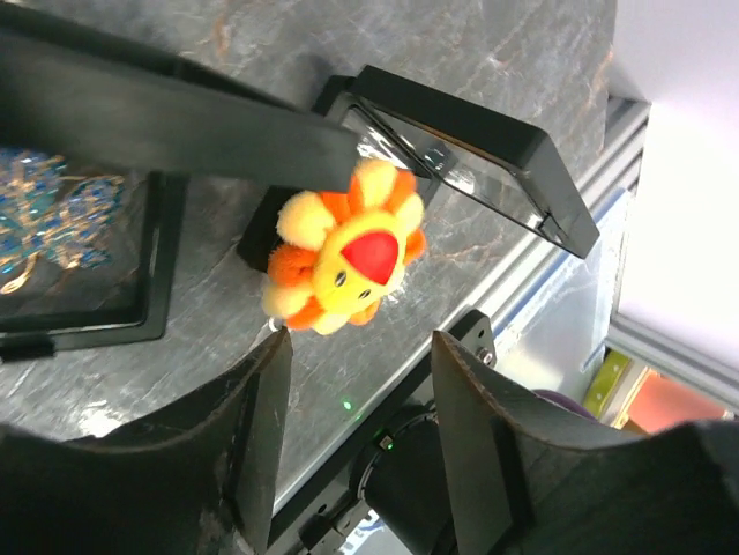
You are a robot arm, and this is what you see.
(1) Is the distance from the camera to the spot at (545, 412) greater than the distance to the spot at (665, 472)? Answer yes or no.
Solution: yes
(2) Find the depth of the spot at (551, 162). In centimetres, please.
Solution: roughly 10.4 cm
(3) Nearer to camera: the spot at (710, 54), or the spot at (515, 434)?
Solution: the spot at (515, 434)
